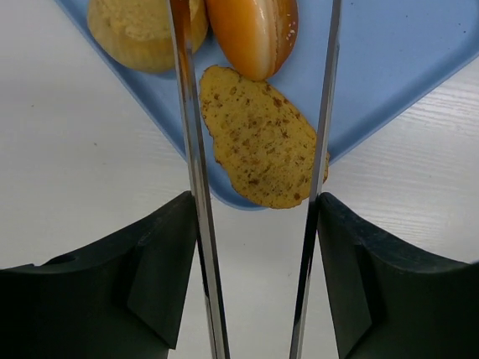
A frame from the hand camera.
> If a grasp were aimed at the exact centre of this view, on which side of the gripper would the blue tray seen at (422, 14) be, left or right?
Right.
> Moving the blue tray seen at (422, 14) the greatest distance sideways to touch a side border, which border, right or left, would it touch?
Left.
